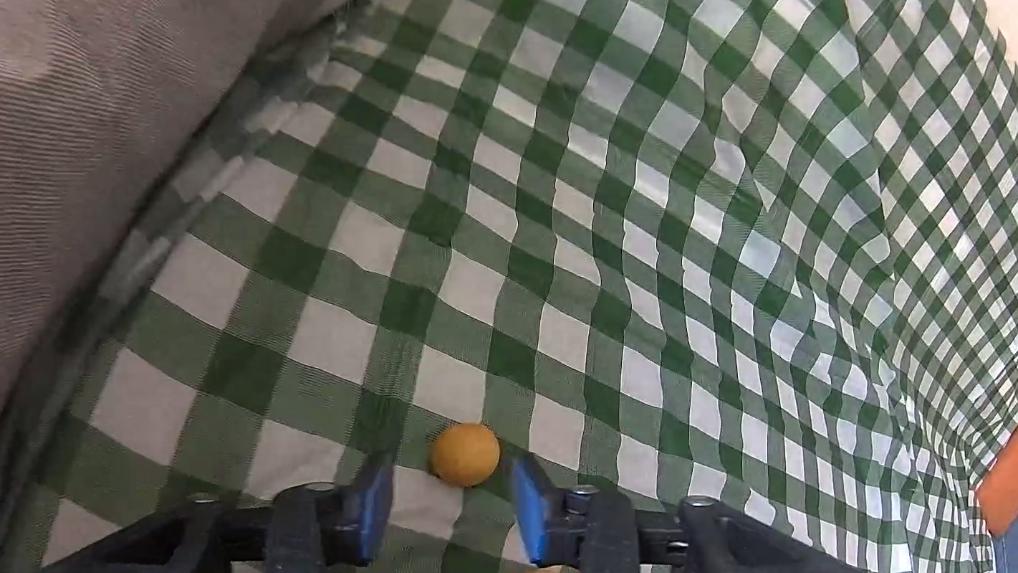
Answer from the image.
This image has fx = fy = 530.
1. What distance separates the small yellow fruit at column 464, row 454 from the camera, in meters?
About 0.205 meters
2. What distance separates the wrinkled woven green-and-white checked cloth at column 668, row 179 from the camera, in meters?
About 0.391 meters
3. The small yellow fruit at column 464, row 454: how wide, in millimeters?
About 28 millimeters
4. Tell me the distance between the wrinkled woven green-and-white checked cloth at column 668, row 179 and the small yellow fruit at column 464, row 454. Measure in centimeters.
About 30.2 centimeters
